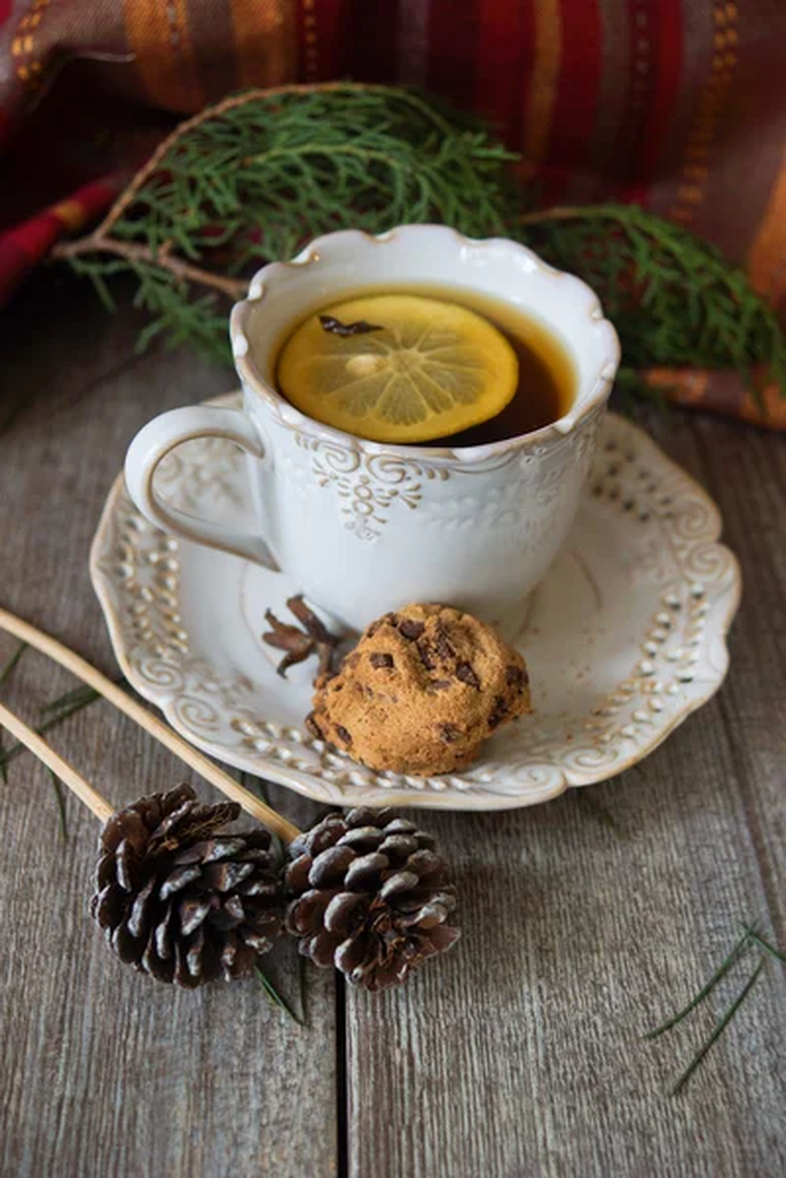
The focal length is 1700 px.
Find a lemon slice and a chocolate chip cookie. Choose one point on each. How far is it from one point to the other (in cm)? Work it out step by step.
Lemon slice: pixel (399, 370), depth ≈ 42.1 cm
Chocolate chip cookie: pixel (421, 692), depth ≈ 38.9 cm
Difference across the image ≈ 7.8 cm
Depth difference = 42.1 − 38.9 = 3.2 cm
Straight-line distance = √(difference across the image² + depth difference²) = √(7.8² + 3.2²) = 8.4 cm
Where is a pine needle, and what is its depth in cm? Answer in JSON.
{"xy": [718, 1029], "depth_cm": 37.7}
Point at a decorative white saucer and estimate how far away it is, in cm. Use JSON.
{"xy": [574, 635], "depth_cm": 44.7}
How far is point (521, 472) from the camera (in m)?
0.39
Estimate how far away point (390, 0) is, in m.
0.50
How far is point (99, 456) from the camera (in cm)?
50.0
